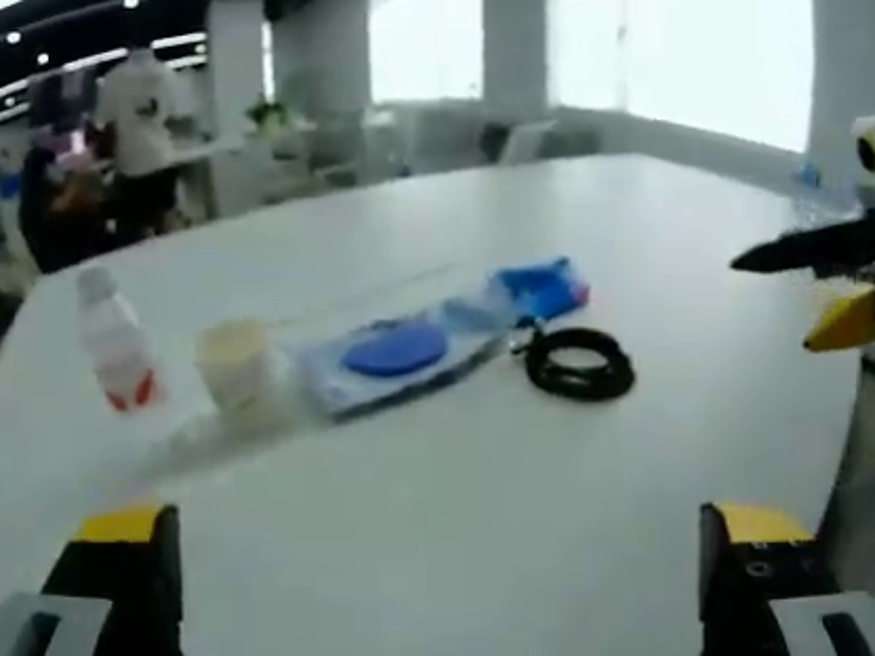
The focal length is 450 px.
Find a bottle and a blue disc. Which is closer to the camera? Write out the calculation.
Bottle: at (116, 347), depth ≈ 26.1 cm
Blue disc: at (402, 347), depth ≈ 44.5 cm
Comparison: 26.1 < 44.5
Answer: bottle
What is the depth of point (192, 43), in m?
4.274
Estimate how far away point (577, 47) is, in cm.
234.2
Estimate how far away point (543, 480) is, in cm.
30.6
